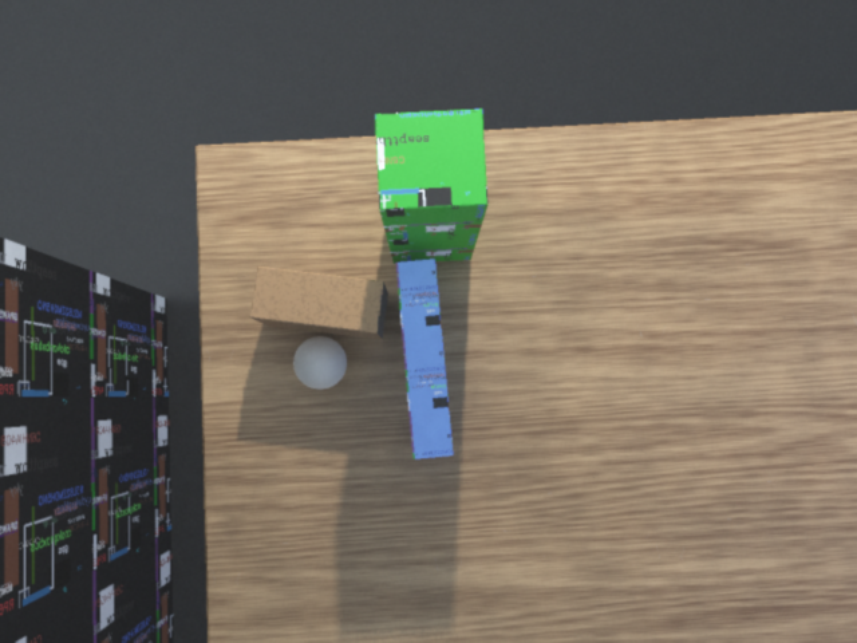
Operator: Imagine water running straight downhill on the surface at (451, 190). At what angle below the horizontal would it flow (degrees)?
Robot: around 0°
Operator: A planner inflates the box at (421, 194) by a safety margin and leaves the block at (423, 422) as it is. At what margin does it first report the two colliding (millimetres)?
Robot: around 11 mm
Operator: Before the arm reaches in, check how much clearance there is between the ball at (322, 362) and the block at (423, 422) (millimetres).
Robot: around 45 mm
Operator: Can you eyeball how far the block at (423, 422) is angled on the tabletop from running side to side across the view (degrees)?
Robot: around 85°
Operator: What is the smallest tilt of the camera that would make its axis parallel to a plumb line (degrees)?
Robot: around 6°
